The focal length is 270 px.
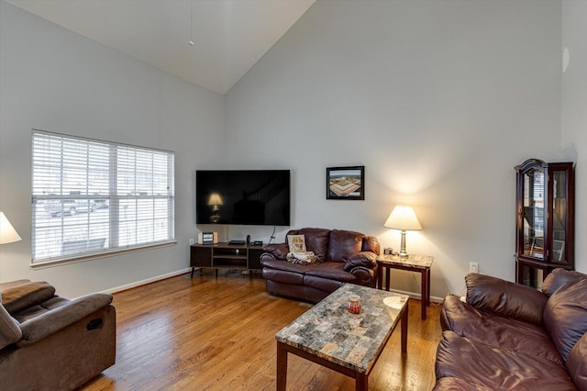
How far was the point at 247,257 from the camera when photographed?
444 centimetres

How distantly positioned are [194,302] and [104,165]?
7.40 feet

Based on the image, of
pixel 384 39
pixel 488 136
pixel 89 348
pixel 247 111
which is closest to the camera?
pixel 89 348

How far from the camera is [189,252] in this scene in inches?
190

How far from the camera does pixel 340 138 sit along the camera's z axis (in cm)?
426

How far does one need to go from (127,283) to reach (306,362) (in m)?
3.02

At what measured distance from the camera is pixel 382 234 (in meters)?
3.94

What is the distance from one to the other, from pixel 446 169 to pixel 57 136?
4.86 m

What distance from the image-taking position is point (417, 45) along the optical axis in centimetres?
365

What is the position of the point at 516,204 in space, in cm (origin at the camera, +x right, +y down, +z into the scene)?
(248, 10, 298)

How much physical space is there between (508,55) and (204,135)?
464 cm

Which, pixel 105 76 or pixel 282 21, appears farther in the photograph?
pixel 282 21

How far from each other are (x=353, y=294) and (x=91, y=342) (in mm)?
2107

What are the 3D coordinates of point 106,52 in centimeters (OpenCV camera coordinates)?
(-255, -195, 368)

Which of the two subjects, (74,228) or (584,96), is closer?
(584,96)

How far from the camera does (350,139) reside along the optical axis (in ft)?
13.7

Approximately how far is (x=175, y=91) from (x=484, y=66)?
178 inches

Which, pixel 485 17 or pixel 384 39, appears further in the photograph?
pixel 384 39

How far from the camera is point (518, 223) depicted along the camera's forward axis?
2.96 m

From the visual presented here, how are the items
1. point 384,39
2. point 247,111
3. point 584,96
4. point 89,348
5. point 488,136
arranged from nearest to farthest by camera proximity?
point 89,348, point 584,96, point 488,136, point 384,39, point 247,111

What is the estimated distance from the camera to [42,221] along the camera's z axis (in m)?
3.16

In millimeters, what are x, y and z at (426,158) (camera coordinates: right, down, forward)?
(1783, -500, 3621)

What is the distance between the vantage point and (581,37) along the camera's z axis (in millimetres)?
2500
